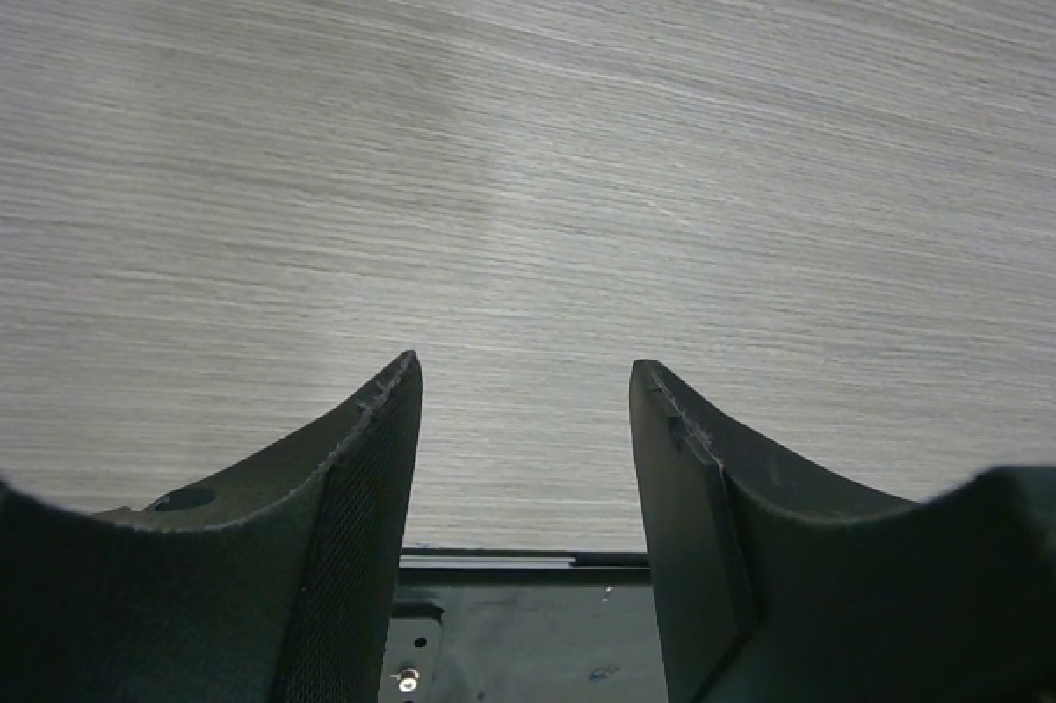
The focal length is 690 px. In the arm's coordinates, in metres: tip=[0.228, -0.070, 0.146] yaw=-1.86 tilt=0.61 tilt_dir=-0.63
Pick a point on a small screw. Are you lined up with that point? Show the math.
Small screw: pixel (410, 677)
Where the gripper would land if it went straight down: (455, 231)
Gap right in the picture ≈ -0.029 m
Gap up in the picture ≈ -0.224 m
Picture right, in the arm's axes = (cos(yaw), sin(yaw)) = (cos(-1.86), sin(-1.86)) = (-0.285, -0.958)
Picture up, in the arm's axes = (-sin(yaw), cos(yaw)) = (0.958, -0.285)
Move = gap right × picture right + gap up × picture up = -0.029 × (-0.285, -0.958) + (-0.224) × (0.958, -0.285) = (-0.206, 0.092) m
Target = tip + move = (0.228, -0.070) + (-0.206, 0.092) = (0.022, 0.022) m
Length of the move = √((-0.206)² + 0.092²) = 0.226 m
Lined up (within 0.02 m)? 0.226 ≥ 0.02, so no
